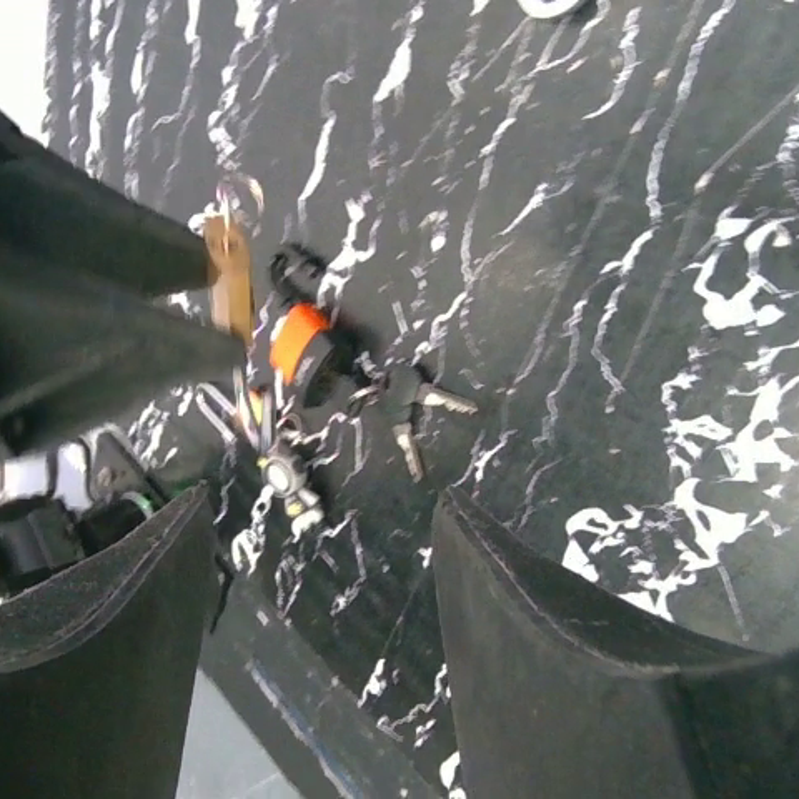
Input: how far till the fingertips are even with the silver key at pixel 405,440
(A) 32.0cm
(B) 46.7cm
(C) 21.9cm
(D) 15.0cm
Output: D
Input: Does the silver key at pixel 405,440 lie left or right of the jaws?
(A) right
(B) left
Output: A
